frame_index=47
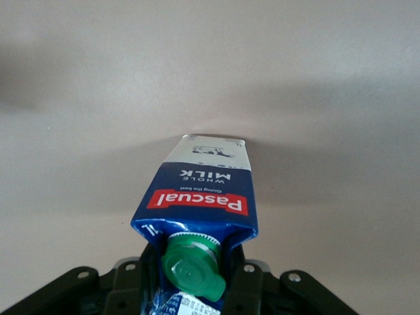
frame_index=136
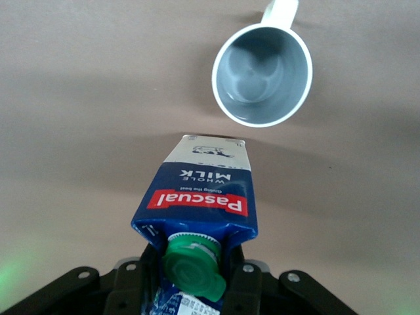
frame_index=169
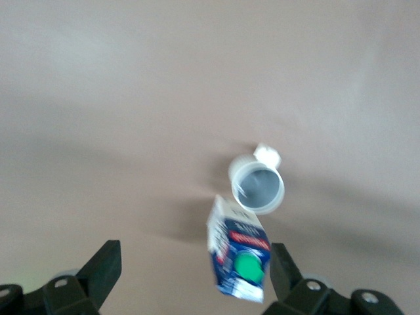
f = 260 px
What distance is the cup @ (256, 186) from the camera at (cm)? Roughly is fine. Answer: 51 centimeters
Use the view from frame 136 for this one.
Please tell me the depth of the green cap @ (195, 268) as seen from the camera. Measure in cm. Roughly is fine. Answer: 12 centimeters
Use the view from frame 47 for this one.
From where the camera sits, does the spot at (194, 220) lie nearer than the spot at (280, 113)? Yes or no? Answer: yes
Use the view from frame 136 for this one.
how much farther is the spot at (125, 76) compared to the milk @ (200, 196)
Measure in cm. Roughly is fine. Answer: 16 centimeters
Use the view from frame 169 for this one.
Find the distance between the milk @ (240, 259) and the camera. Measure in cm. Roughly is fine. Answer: 32 centimeters
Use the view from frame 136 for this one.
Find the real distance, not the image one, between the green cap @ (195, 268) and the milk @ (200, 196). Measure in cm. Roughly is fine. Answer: 4 centimeters
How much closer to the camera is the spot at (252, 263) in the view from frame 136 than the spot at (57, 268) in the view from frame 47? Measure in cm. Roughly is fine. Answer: 26 centimeters
